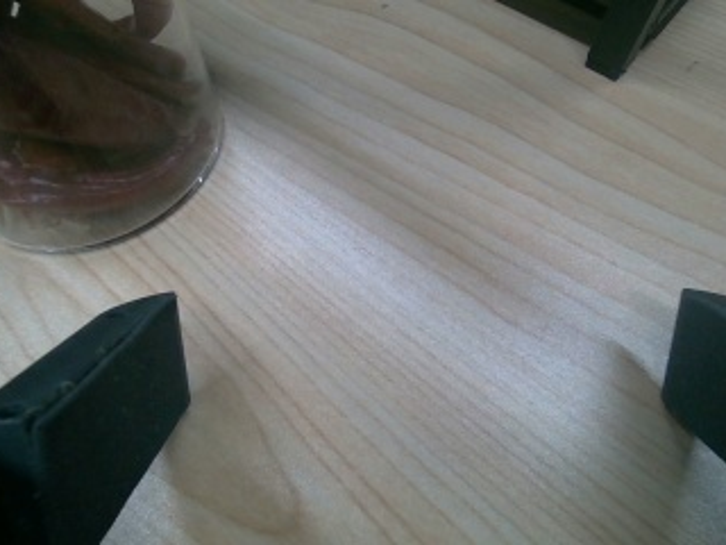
> Does the surface at (352, 264) lie beyond 300 mm of the camera?
A) Yes
B) No
B) No
> How far is the surface at (180, 232) located from the surface at (153, 409)?
A) 28 mm
B) 53 mm
B) 53 mm
> The surface at (153, 409) and the surface at (180, 232): how much farther off is the second one?
A) 62 mm
B) 42 mm
C) 90 mm
D) 29 mm
B) 42 mm
